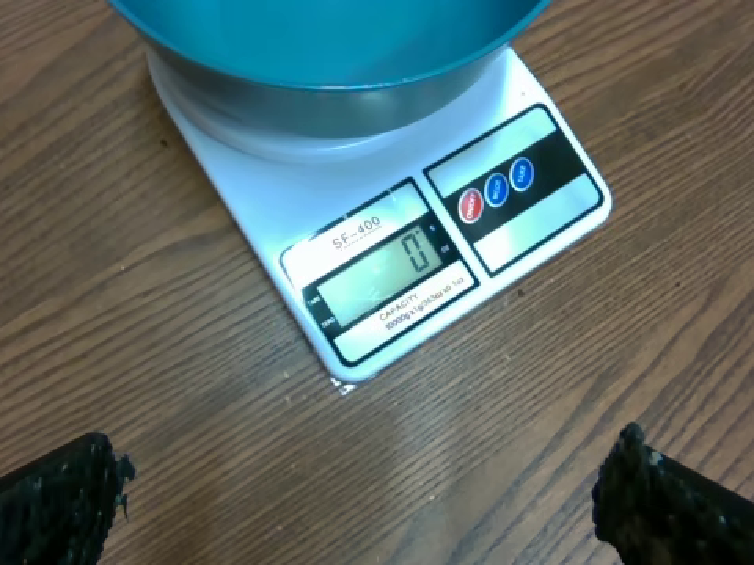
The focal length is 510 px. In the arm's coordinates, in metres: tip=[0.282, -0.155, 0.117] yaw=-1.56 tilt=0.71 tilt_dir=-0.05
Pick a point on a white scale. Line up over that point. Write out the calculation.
White scale: pixel (396, 220)
Where the gripper would land: (349, 437)
Gap right in the image ≈ 0.018 m
Gap up in the image ≈ 0.090 m
Image right, in the arm's axes = (cos(yaw), sin(yaw)) = (cos(-1.56), sin(-1.56)) = (0.011, -1.000)
Image up, in the arm's axes = (-sin(yaw), cos(yaw)) = (1.000, 0.011)
Move = gap right · image right + gap up · image up = 0.018 · (0.011, -1.000) + 0.090 · (1.000, 0.011) = (0.090, -0.017) m
Goal = tip + move = (0.282, -0.155) + (0.090, -0.017) = (0.372, -0.172) m
Length of the move = √(0.090² + (-0.017)²) = 0.092 m
Lined up before moving (within 0.02 m)? 0.092 ≥ 0.02, so no
